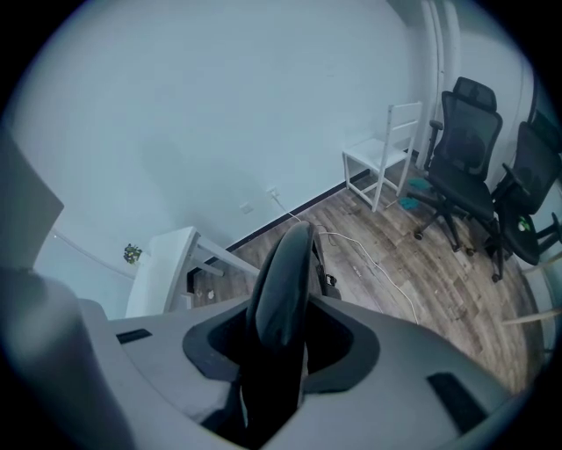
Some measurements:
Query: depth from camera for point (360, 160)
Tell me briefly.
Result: From where the picture was taken, point (360, 160) is about 83.0 cm away.
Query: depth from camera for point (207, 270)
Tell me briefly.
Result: From where the picture was taken, point (207, 270) is about 113.2 cm away.
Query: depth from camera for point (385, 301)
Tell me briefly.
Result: From where the picture was taken, point (385, 301) is about 69.0 cm away.
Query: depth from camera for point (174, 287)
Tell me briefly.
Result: From where the picture was taken, point (174, 287) is about 40.4 cm away.
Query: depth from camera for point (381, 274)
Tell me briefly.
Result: From where the picture was taken, point (381, 274) is about 78.7 cm away.
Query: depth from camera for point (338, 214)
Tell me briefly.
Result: From where the picture was taken, point (338, 214) is about 116.1 cm away.
